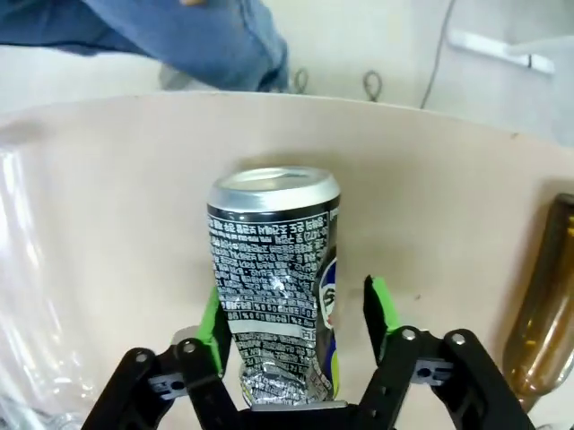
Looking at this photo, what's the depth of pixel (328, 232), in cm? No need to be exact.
11 centimetres.
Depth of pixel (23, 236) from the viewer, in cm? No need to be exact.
16 centimetres.
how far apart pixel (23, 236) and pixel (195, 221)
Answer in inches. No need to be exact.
5 inches.
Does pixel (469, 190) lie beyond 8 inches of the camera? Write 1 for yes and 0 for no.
0
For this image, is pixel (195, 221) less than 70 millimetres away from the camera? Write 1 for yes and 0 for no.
0
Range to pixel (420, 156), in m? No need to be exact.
0.14 metres.
